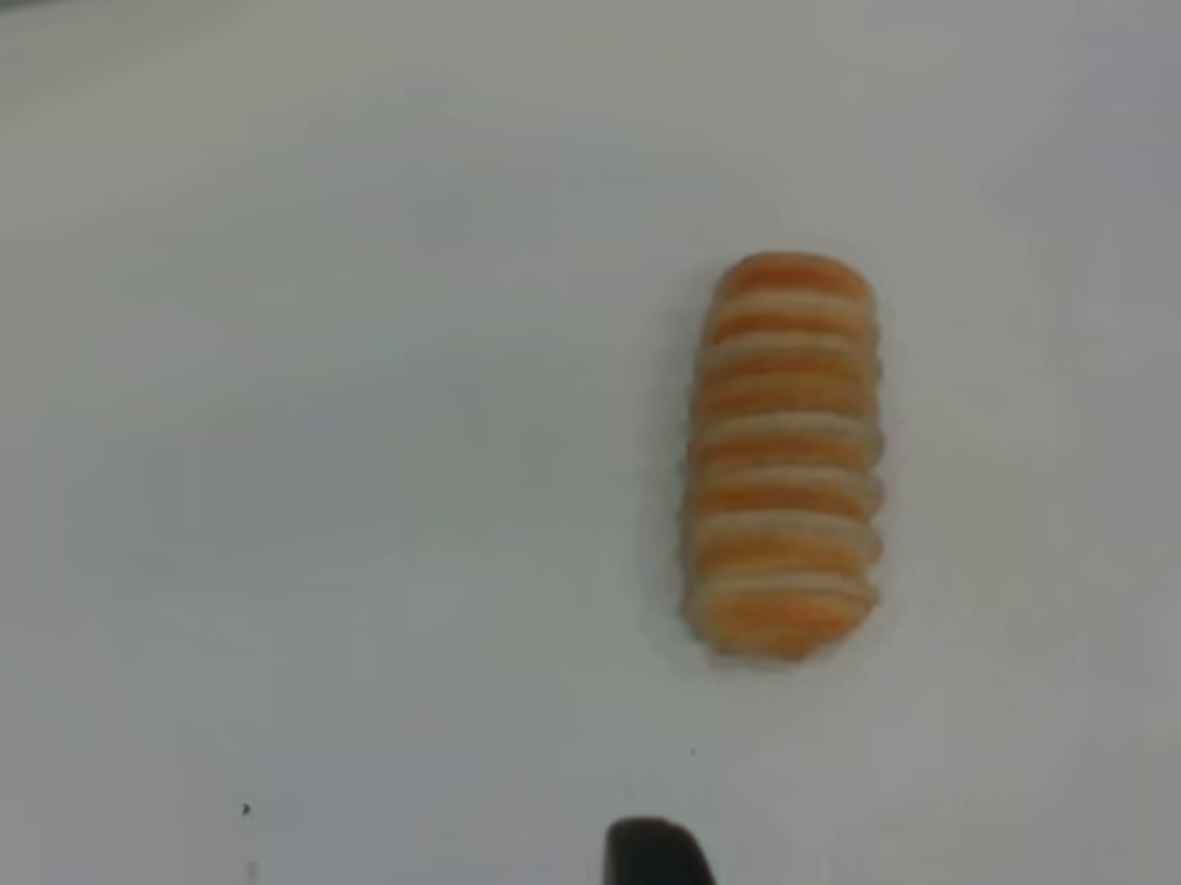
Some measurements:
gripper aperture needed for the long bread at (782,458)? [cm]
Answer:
Approx. 6 centimetres.
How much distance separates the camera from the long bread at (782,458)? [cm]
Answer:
Approx. 49 centimetres.
